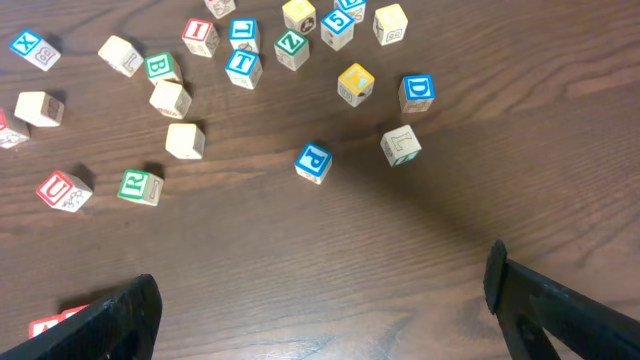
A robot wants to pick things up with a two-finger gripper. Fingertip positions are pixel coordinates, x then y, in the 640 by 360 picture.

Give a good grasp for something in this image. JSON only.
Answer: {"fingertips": [[335, 108], [373, 72]]}

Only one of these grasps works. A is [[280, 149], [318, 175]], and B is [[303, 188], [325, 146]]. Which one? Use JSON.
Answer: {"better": "B", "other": "finger_hits_object"}

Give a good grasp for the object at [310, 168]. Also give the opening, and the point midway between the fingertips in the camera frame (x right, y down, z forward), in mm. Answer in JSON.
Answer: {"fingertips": [[294, 156], [335, 178]], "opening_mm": 53, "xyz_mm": [-3, -12, 358]}

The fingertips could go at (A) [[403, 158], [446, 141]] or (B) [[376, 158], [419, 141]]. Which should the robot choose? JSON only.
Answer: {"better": "B", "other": "finger_hits_object"}

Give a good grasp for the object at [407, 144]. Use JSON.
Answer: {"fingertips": [[366, 160], [428, 139]]}

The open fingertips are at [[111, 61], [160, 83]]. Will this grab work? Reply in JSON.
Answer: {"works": false, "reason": "finger_hits_object"}

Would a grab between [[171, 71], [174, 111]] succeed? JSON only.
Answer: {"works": false, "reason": "too_narrow"}

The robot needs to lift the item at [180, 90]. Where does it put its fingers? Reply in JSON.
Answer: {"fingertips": [[145, 106], [197, 82]]}

